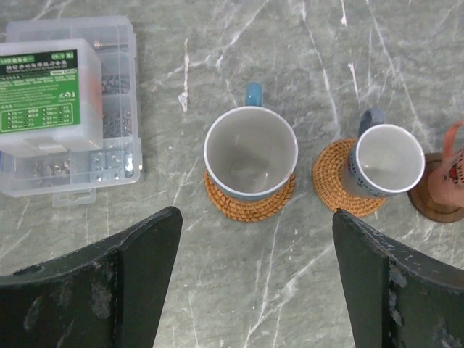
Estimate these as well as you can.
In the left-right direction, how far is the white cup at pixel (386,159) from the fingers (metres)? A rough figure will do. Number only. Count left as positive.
-0.13
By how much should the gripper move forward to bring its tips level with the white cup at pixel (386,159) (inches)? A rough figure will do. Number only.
6
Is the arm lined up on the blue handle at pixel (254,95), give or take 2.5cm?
no
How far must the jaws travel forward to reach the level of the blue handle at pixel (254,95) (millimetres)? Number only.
168
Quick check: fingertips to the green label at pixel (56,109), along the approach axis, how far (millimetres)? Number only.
148
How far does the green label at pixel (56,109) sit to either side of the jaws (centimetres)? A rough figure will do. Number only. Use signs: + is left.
19
